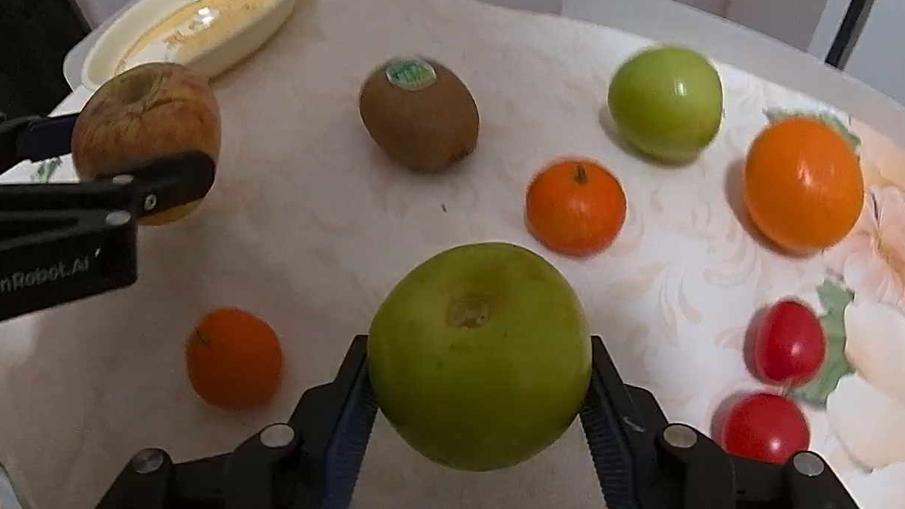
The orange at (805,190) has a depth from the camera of 14.6 centimeters.
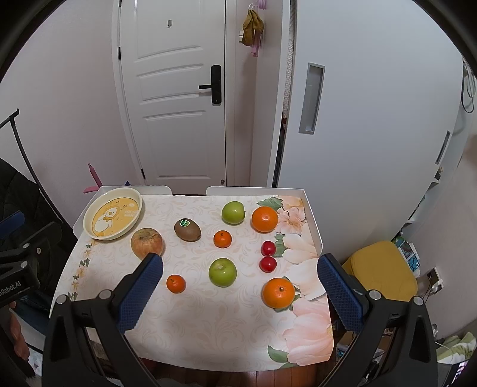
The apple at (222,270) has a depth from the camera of 30.1 centimeters.
